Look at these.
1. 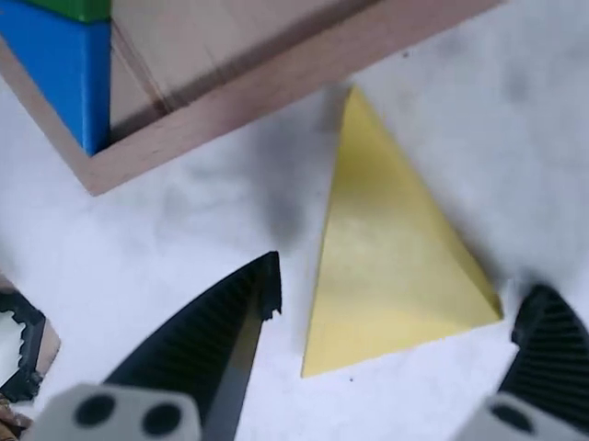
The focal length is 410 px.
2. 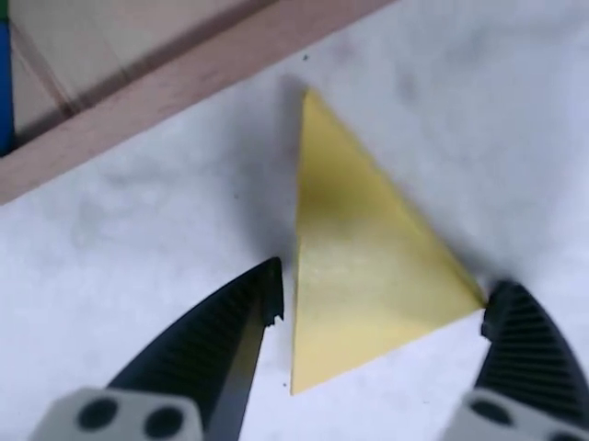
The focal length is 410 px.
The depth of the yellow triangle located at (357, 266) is 0.129 metres.
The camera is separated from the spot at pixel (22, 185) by 0.128 metres.
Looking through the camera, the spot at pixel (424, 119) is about 0.109 metres away.
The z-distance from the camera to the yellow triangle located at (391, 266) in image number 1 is 0.130 metres.
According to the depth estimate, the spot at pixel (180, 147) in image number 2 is 0.121 metres from the camera.
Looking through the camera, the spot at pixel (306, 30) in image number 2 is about 0.097 metres away.
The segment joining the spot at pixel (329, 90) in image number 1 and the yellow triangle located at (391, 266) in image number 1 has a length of 0.057 metres.
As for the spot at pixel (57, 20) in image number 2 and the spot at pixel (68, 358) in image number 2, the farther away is the spot at pixel (68, 358) in image number 2.
